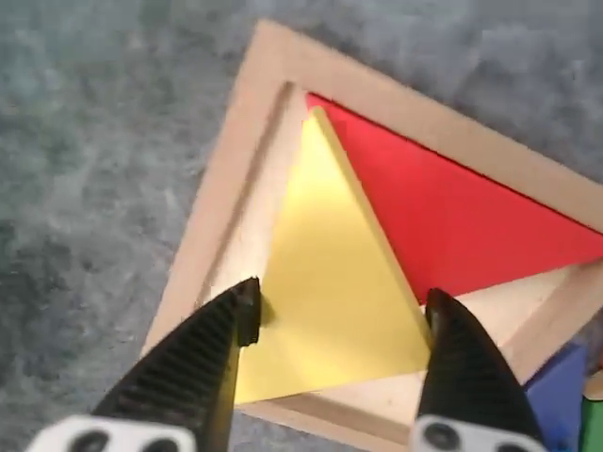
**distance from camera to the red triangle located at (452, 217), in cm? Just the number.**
11.5

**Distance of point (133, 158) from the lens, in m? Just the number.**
0.120

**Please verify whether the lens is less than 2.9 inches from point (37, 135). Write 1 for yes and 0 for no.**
0

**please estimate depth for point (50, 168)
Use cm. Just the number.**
12.2

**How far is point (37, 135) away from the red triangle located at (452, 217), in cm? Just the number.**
11.5

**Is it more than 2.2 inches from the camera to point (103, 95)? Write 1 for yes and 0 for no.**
1

